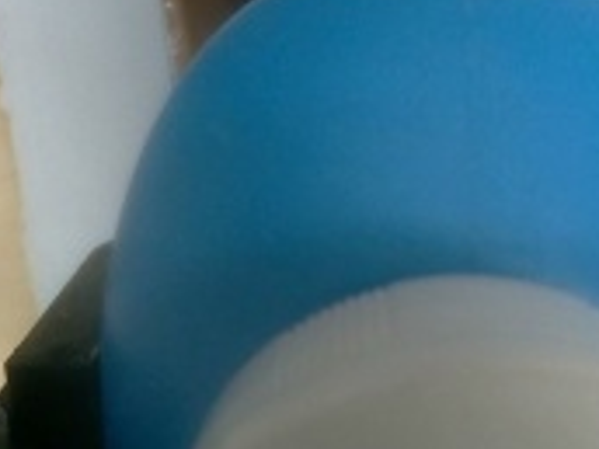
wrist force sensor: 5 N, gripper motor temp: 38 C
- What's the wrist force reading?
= 5 N
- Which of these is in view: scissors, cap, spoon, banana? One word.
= Cap
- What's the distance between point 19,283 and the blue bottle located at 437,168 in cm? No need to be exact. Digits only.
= 41
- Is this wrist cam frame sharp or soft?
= It's soft and a bit blurry, with little fine detail.
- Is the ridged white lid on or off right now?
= On, looks closed
